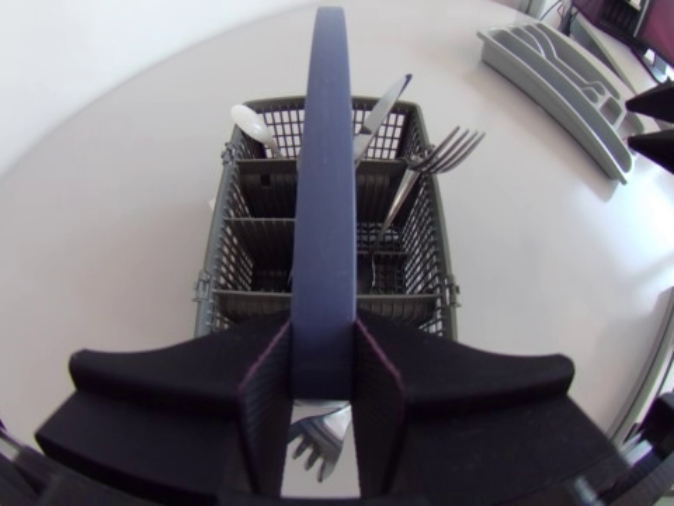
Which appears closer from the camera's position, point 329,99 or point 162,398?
point 162,398

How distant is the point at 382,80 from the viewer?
421 millimetres

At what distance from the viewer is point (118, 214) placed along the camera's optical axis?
0.326 metres

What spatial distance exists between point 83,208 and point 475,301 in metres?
0.493

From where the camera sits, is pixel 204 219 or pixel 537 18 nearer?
pixel 204 219

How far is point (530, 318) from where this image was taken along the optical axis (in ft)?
0.950

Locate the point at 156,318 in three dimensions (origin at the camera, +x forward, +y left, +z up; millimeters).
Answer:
(282, 181, -69)

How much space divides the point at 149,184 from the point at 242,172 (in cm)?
18.9

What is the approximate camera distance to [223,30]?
1.603 feet

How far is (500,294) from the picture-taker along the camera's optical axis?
0.300 metres

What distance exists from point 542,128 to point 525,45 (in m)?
0.182

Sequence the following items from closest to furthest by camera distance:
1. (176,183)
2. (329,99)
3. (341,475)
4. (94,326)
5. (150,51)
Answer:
1. (329,99)
2. (341,475)
3. (94,326)
4. (176,183)
5. (150,51)

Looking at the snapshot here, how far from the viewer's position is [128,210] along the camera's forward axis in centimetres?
32.9

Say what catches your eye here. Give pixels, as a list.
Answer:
- fork (440, 152)

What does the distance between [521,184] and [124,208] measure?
0.503 metres

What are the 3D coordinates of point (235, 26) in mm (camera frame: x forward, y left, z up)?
(494, 200, 451)

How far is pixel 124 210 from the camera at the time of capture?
1.077 ft

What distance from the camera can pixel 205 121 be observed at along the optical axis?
1.257 feet
